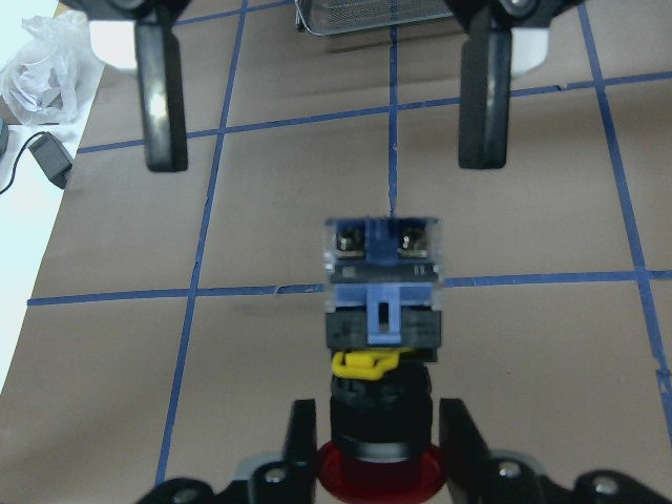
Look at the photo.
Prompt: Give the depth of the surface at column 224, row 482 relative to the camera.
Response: Around 48.0 cm

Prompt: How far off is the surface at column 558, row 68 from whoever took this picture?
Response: Around 58.2 cm

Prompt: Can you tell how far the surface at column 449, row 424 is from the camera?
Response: Around 14.0 cm

